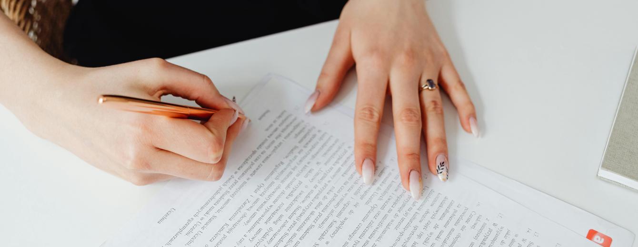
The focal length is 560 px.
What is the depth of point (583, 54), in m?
0.64
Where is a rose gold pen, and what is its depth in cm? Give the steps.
Position in the image: (156, 108)
Opposite edges: (97, 100), (244, 118)
Apparent span = √((244 − 97)² + (118 − 100)²) = 148 px
Physical span ≈ 12.3 cm
Distance = focal length × physical span ÷ apparent span = 560 × 12.3 ÷ 148 = 46.5 cm
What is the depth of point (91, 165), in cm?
55.9
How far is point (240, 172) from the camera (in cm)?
55.8
